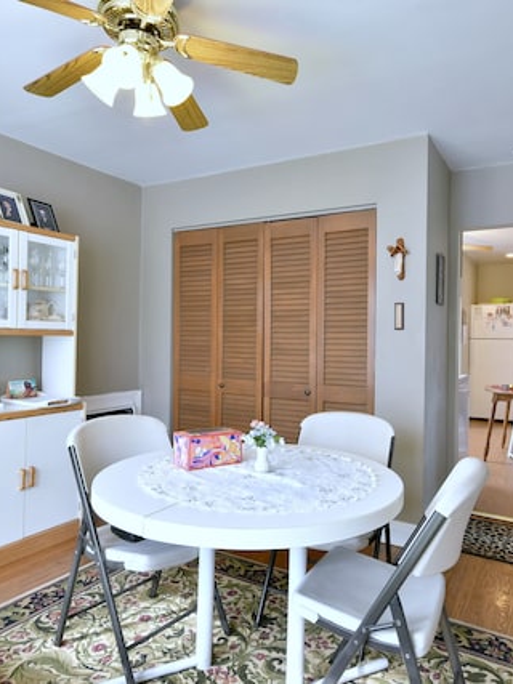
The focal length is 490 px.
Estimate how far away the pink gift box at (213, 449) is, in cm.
192.3
